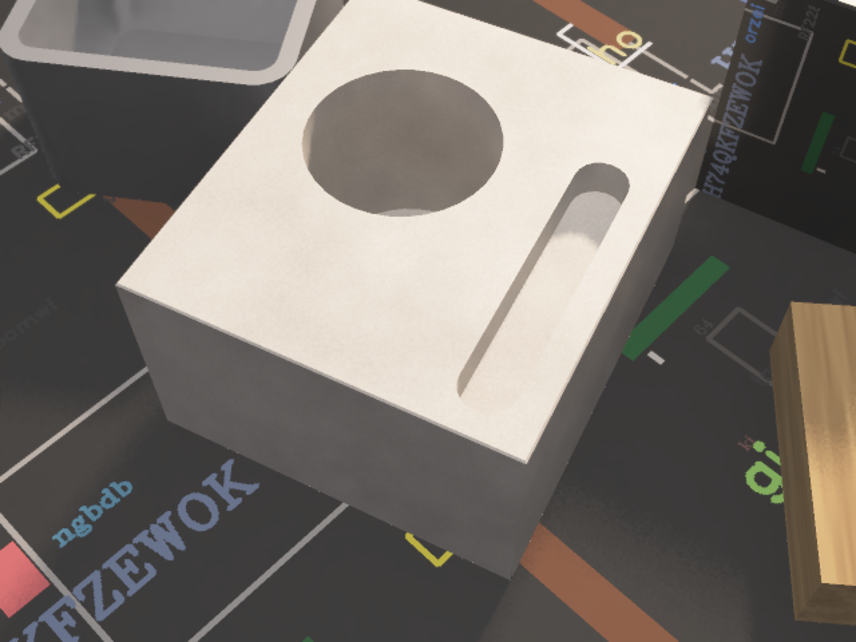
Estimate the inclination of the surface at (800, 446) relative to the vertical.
Approx. 1°.

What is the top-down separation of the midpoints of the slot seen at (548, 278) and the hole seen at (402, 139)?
Approx. 57 millimeters.

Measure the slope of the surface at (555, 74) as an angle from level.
Approx. 0°.

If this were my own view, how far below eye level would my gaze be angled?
Approx. 55°.

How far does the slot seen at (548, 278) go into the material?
Approx. 11 millimeters.

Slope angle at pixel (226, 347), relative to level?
Approx. 90°.

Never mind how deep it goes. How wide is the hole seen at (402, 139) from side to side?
Approx. 52 millimeters.

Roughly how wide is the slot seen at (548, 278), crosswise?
Approx. 14 millimeters.

